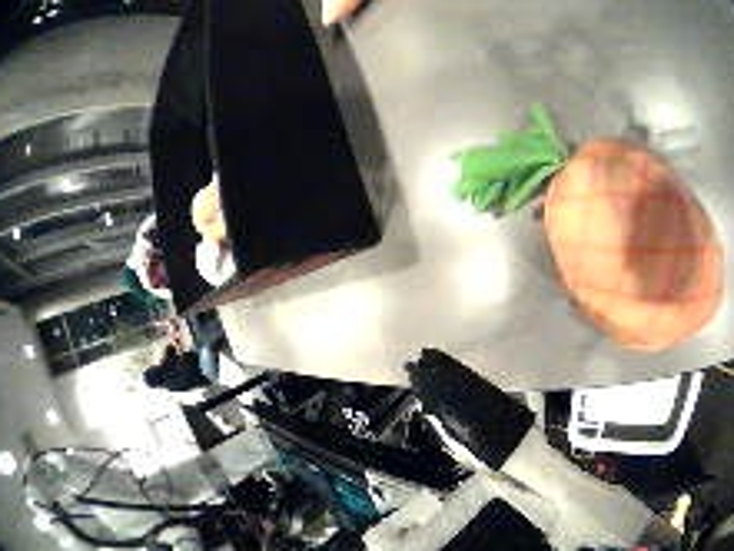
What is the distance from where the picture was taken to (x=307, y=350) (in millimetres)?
372

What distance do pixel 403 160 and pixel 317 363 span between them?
299mm

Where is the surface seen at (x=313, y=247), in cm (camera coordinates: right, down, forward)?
(-3.8, -2.0, 17.6)

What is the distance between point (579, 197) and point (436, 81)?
15.5 centimetres

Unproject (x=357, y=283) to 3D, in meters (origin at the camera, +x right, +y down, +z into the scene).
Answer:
(-0.011, 0.009, 0.267)

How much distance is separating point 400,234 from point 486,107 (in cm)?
12.3

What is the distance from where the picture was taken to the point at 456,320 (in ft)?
0.656

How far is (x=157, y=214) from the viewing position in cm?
37.8

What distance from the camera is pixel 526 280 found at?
0.157m

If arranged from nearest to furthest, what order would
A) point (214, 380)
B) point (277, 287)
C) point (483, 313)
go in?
point (483, 313)
point (277, 287)
point (214, 380)

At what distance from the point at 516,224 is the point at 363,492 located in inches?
15.53

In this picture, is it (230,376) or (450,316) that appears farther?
(230,376)

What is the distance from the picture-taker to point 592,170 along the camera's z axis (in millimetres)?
68

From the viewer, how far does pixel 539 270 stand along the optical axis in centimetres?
14.9

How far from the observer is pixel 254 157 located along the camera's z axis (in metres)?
0.149

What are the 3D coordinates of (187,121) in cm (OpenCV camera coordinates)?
(-37.9, -32.6, 40.6)

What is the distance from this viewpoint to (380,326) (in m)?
0.259

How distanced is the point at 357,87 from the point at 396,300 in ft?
0.702

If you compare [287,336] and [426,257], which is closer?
[426,257]

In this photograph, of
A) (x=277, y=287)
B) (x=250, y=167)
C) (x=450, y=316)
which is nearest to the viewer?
(x=250, y=167)

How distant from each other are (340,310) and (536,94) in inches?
10.95

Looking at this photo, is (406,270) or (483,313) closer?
(483,313)

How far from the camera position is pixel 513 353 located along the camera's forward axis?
172mm
